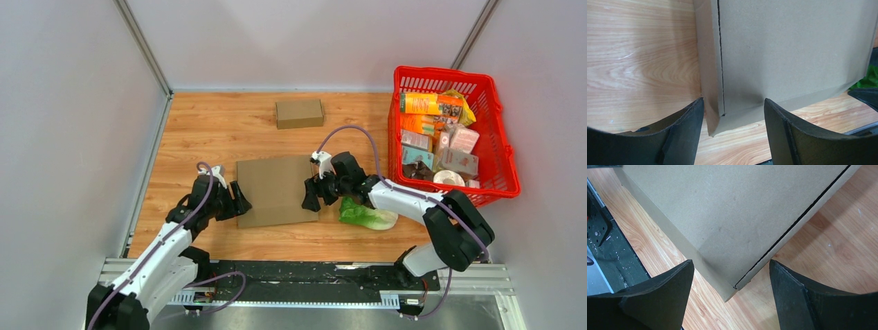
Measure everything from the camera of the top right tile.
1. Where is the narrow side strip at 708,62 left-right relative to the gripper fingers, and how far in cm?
2.2 centimeters left
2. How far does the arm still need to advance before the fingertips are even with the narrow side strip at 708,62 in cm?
around 2.0 centimeters
